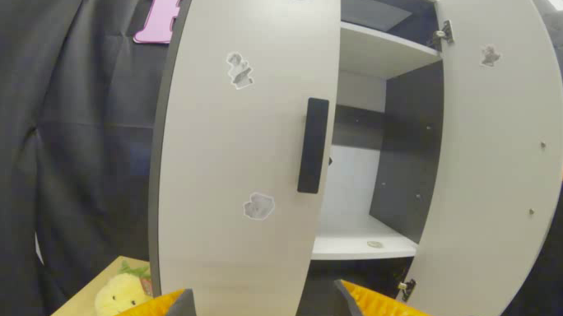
[request] What's the distance between the black vertical handle @ 314,146 and the yellow plush toy @ 118,294? Tell me briefly.
[reply] Close to 21.4 in.
[request] I'd like the distance from the camera to the spot at pixel 40,99. Tell me briefly.
[reply] Around 25.6 in.
[request] The yellow plush toy @ 118,294 closer than 30 in to the lens? Write 1 for yes and 0 for no.
[reply] 1
